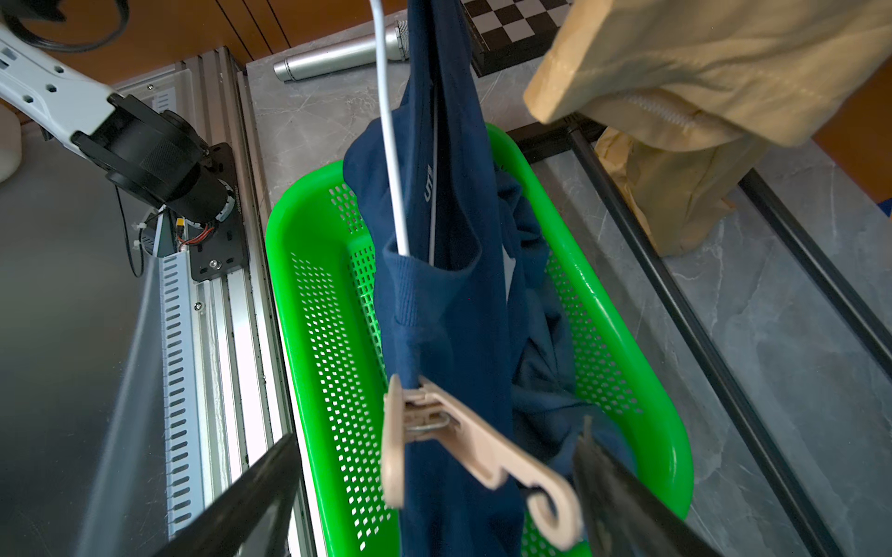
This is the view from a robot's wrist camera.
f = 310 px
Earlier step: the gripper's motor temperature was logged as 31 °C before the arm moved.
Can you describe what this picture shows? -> A green plastic basket with dark blue clothing in and above it sits on a grey marbled floor, with a beige clip held in front, tan fabric hanging at the upper right and part of a robot arm on a metal frame at the left.
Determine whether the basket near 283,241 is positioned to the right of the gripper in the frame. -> No.
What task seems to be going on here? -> A robot seems to be handling clothes with a hanger or clip, perhaps hanging them up or taking them down.
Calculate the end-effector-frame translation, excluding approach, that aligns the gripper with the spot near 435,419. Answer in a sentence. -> The move is 0.0in left and 0.1in up.
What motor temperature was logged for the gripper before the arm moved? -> The logged motor temperature was 31 °C.
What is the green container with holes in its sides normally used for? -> It is normally used for holding things such as laundry.
